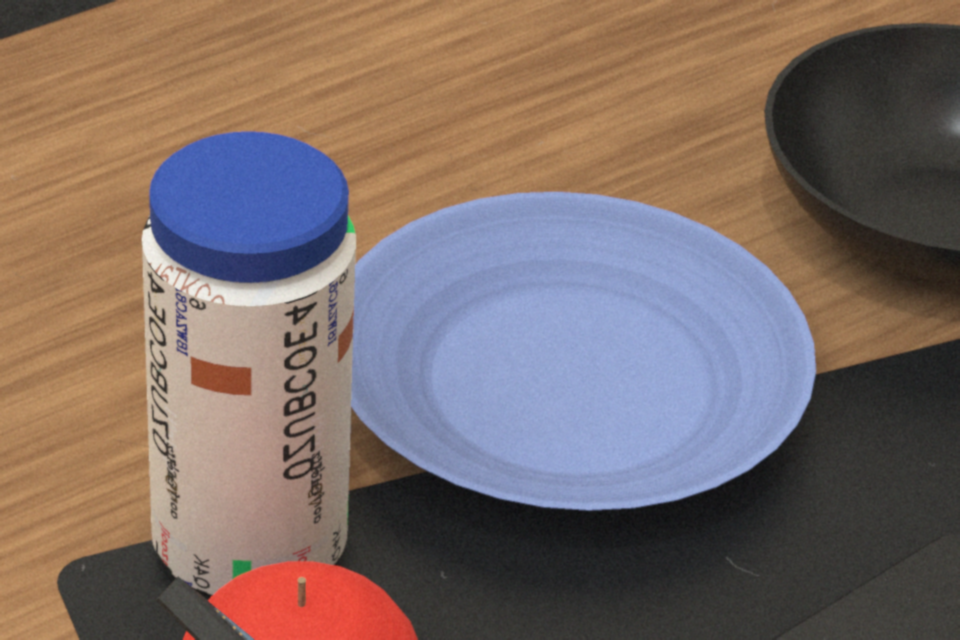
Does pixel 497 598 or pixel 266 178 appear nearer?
pixel 266 178

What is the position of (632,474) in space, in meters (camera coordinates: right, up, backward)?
(0.053, -0.054, -0.974)

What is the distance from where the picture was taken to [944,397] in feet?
3.36

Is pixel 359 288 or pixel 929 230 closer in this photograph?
pixel 359 288

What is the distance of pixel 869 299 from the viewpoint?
42.03 inches

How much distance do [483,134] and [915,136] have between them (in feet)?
0.58

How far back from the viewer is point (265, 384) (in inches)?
33.87

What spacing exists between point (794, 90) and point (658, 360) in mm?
147

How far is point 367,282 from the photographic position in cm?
102.6

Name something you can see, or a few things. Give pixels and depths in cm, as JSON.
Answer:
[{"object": "jar", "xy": [248, 356], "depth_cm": 85.2}]

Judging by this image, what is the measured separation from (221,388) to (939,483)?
10.88 inches

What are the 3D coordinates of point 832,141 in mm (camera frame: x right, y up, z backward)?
(141, 72, -1122)

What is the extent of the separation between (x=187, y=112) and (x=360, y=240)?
10.8 cm

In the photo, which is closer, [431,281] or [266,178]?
[266,178]

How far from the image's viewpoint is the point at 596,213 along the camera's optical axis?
1066 millimetres

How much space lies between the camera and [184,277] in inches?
33.21

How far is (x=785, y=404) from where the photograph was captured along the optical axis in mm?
987

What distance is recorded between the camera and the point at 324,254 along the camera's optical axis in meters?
0.84
